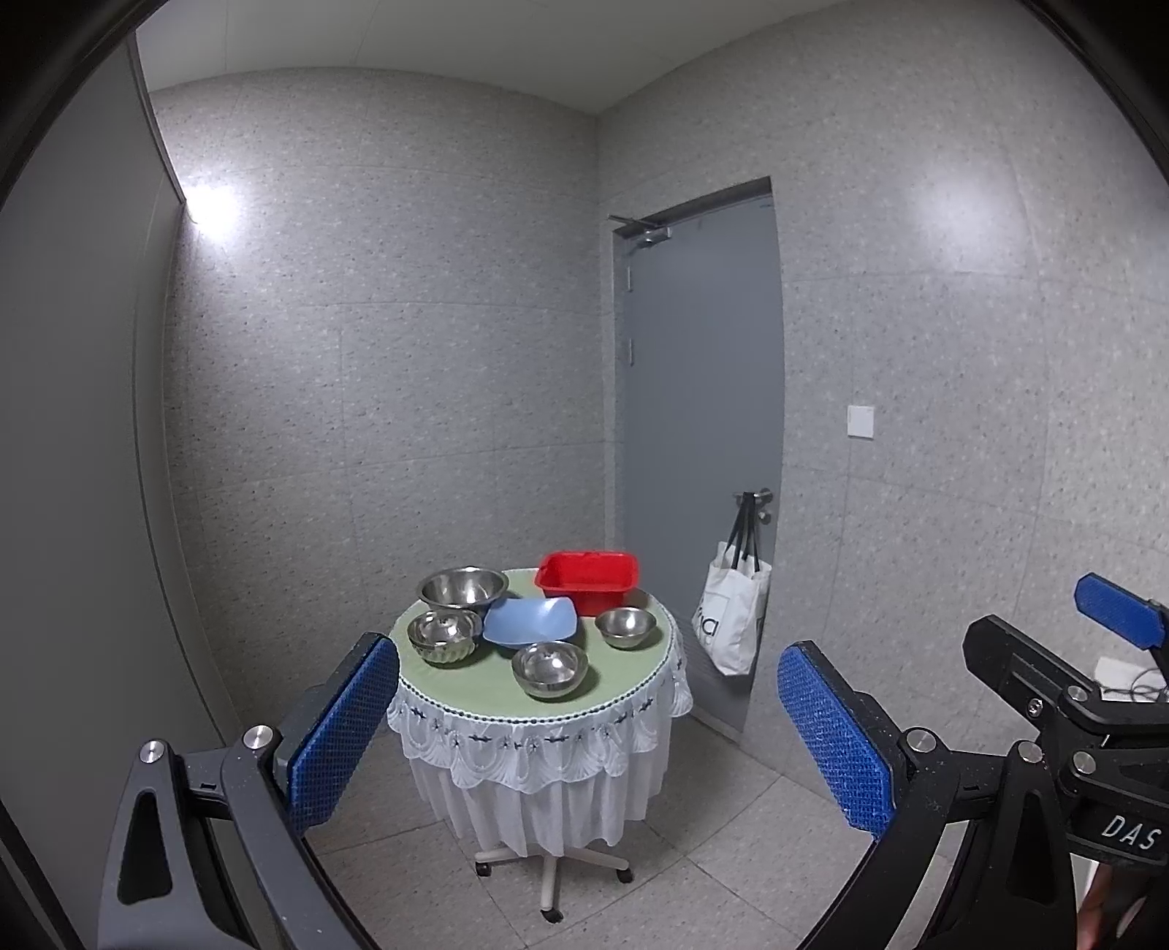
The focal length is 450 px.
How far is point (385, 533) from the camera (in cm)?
160.4
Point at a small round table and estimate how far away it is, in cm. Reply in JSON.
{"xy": [468, 693], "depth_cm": 70.0}
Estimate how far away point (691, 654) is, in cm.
191.2
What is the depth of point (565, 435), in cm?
197.3
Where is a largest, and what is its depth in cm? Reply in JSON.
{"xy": [462, 587], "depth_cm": 98.9}
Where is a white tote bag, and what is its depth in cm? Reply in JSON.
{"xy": [733, 614], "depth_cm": 143.4}
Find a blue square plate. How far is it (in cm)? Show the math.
Location: (530, 622)
Opposite edges: (483, 622), (578, 622)
Apparent span = 578 - 483 = 95 px
True span ≈ 18.3 cm
Depth = focal length * true span / apparent span = 450 * 18.3 / 95 = 86.7 cm
